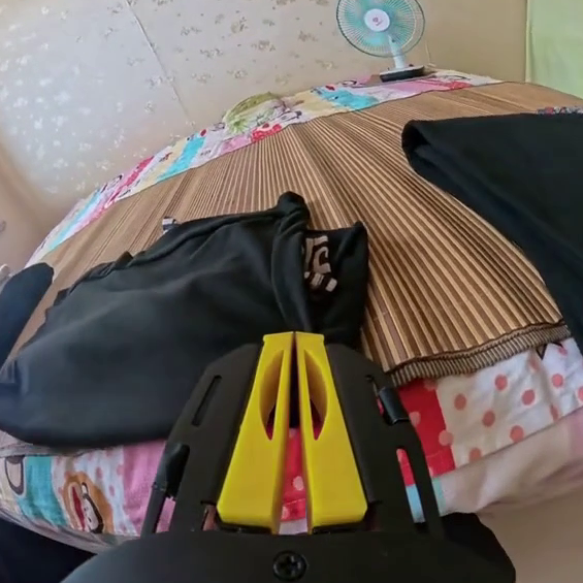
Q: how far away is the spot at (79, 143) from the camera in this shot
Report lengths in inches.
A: around 57.6in
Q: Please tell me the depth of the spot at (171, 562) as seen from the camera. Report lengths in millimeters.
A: around 35mm
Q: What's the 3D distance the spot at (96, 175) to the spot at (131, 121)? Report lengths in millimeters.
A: around 464mm
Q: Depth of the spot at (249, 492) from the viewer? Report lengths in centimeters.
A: around 5.6cm
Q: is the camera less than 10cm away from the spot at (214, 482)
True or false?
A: true
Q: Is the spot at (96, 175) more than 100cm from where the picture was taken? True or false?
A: true
